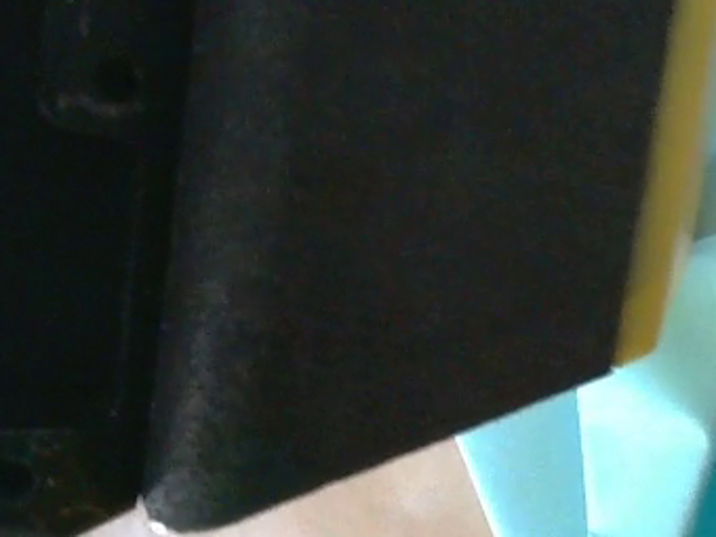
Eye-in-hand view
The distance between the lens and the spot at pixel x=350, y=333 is 6.1 cm.
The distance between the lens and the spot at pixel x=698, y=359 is 10.6 cm.
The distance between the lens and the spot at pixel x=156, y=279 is 6.2 cm.
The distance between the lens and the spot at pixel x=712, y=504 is 10.3 cm.
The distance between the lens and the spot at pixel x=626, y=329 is 7.3 cm.
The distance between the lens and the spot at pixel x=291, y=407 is 6.0 cm.
